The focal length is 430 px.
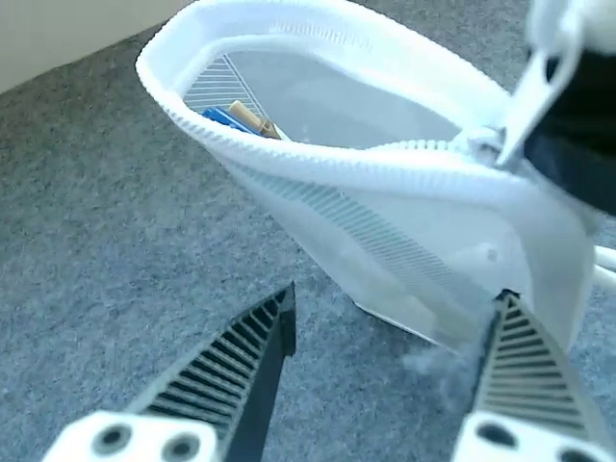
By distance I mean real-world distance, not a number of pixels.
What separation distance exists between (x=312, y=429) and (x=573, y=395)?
202 millimetres

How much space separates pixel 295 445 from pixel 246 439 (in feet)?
0.599

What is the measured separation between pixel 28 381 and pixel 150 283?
0.102 meters

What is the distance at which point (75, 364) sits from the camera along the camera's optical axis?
0.977 ft

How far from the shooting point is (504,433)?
73mm

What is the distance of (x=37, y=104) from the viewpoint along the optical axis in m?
0.444

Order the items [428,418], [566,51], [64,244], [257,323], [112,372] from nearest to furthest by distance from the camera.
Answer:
1. [566,51]
2. [257,323]
3. [428,418]
4. [112,372]
5. [64,244]

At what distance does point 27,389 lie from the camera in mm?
295

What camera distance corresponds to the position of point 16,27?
0.430 metres

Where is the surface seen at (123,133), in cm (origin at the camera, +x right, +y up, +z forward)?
(-16.8, 8.8, 39.8)

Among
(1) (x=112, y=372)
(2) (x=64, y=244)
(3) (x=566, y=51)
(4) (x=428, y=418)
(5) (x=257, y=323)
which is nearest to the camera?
(3) (x=566, y=51)

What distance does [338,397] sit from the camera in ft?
0.865

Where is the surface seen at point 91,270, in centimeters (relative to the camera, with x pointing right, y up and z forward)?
(-16.3, -3.1, 33.1)

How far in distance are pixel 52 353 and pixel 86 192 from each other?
136 mm

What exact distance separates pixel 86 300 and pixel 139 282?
0.133 feet

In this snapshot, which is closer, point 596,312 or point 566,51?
point 566,51

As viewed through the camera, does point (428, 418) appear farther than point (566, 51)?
Yes

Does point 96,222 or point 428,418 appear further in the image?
point 96,222

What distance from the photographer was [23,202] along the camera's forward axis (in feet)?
1.237

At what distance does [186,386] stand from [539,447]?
0.067 meters

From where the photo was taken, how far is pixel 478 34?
0.384 meters

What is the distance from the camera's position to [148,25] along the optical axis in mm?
476

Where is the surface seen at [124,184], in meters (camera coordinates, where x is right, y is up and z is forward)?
(-0.154, 0.038, 0.368)
